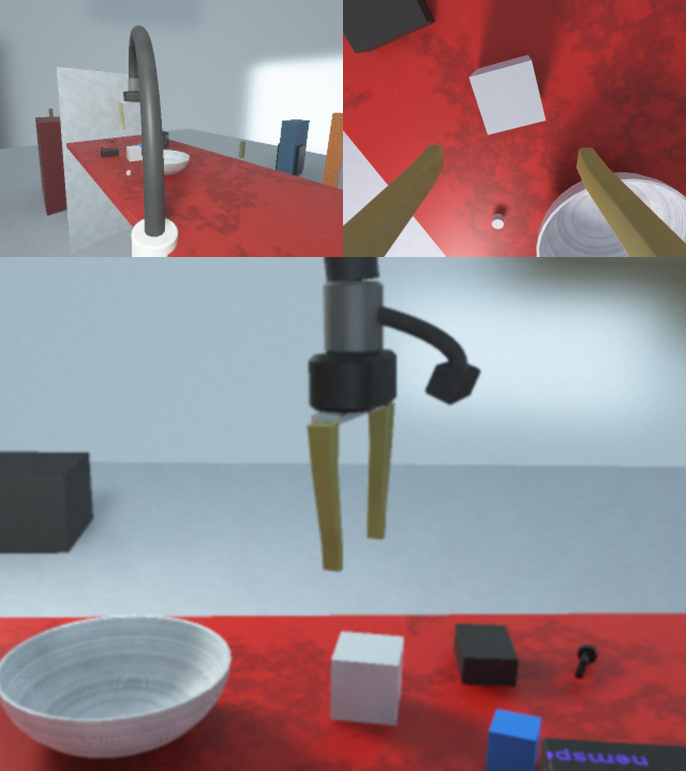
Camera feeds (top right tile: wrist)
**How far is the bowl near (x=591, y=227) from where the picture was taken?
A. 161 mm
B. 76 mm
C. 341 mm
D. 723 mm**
C

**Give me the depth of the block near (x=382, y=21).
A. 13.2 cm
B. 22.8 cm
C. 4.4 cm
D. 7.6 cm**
B

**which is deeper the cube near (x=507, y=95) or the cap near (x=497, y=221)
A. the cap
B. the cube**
A

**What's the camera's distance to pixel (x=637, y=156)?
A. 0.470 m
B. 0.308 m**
B

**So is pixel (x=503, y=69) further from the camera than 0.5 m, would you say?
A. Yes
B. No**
B

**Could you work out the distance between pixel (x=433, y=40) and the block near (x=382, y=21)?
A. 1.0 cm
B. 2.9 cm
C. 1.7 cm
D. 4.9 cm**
D

